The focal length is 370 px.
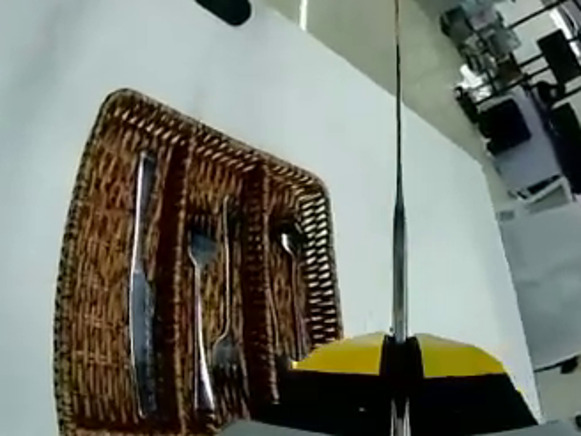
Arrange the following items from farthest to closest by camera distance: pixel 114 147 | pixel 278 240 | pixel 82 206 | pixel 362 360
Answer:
pixel 278 240 > pixel 114 147 > pixel 82 206 > pixel 362 360

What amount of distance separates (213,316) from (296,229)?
0.139m

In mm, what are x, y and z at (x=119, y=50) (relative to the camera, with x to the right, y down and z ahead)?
(-191, -163, 338)

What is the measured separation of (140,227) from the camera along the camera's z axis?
30.4cm

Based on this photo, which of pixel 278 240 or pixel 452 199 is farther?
pixel 452 199

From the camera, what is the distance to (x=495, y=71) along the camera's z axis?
4.357 m

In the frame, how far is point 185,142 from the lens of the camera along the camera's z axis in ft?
1.074

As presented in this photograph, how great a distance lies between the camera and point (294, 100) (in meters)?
0.510

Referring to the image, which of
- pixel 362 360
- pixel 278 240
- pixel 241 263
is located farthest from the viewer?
pixel 278 240

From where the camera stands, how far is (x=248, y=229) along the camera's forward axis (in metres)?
0.360

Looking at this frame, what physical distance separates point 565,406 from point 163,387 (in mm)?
2794

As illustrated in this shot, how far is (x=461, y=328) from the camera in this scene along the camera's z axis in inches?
23.50

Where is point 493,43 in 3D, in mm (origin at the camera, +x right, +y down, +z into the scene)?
(2843, -2549, 4403)

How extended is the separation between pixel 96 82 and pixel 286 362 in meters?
0.320

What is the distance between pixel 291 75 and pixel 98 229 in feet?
1.194

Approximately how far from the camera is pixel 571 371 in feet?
5.181

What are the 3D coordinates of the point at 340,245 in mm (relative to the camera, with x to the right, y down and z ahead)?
(64, 35, 473)

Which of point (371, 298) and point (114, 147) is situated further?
point (371, 298)

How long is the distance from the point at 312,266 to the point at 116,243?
203 millimetres

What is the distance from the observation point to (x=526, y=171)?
360.3cm

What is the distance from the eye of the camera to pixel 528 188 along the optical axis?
373.7cm

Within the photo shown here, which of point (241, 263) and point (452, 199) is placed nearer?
point (241, 263)

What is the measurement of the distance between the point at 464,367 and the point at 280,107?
1.467ft
